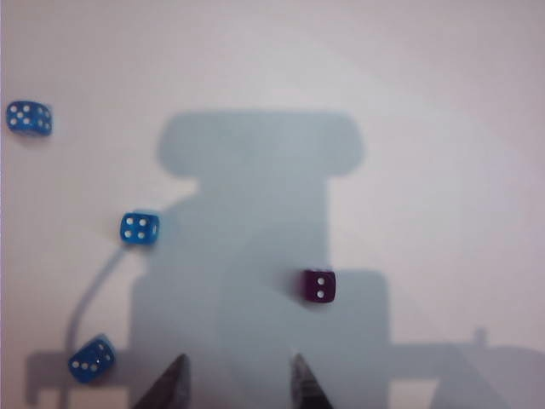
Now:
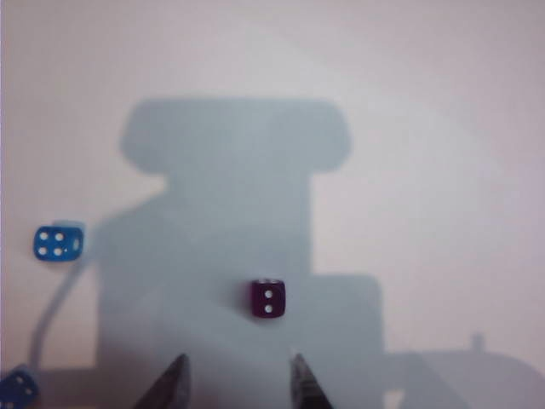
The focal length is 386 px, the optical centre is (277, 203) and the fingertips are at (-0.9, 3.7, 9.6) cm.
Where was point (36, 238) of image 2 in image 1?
[122, 222]
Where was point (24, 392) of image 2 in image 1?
[104, 357]
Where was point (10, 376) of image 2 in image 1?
[92, 343]
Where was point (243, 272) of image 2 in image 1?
[290, 262]
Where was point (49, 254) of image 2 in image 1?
[133, 237]
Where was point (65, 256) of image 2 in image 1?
[147, 239]
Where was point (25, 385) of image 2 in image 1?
[105, 352]
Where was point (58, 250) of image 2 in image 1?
[141, 233]
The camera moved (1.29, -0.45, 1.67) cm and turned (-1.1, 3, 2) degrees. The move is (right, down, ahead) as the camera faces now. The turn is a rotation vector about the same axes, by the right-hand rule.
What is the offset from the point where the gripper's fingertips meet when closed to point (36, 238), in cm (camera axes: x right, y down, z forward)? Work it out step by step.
Same point in image 1: (122, 222)
Lens distortion: small
With the camera's turn undone = (122, 222) rotated by (1.1, -3, -2) degrees = (99, 221)
Disparity in x = 99 - 36 = 63 px
Pixels from centre = 99 - 277 = -178 px
Depth = (focal length * move right - pixels from centre * move ahead) / disparity = (386 * 1.29 - (-178) * 1.67) / 63 = (497.94 - (-297.26)) / 63 = 795.2 / 63 = 12.6 cm
Right of the camera = (x - centre x) * depth / focal length = (36 - 277) * 12.6 / 386 = -7.9 cm
Down from the camera = (y - centre y) * depth / focal length = (238 - 203) * 12.6 / 386 = 1.1 cm
From the fingertips = (right, down, depth) - fingertips = (-7.9, 1.1, 12.6) - (-0.9, 3.7, 9.6) = (-7.0, -2.6, 3.0) cm
Between the fingers? no
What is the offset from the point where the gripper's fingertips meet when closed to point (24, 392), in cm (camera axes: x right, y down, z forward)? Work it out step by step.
Same point in image 1: (104, 357)
Lens distortion: small
With the camera's turn undone = (104, 357) rotated by (1.1, -3, -2) degrees = (86, 359)
Disparity in x = 86 - 24 = 62 px
Pixels from centre = 86 - 277 = -191 px
Depth = (focal length * move right - pixels from centre * move ahead) / disparity = (386 * 1.29 - (-191) * 1.67) / 62 = (497.94 - (-318.97)) / 62 = 816.91 / 62 = 13.2 cm
Right of the camera = (x - centre x) * depth / focal length = (24 - 277) * 13.2 / 386 = -8.7 cm
Down from the camera = (y - centre y) * depth / focal length = (392 - 203) * 13.2 / 386 = 6.5 cm
From the fingertips = (right, down, depth) - fingertips = (-8.7, 6.5, 13.2) - (-0.9, 3.7, 9.6) = (-7.8, 2.8, 3.6) cm
Between the fingers? no
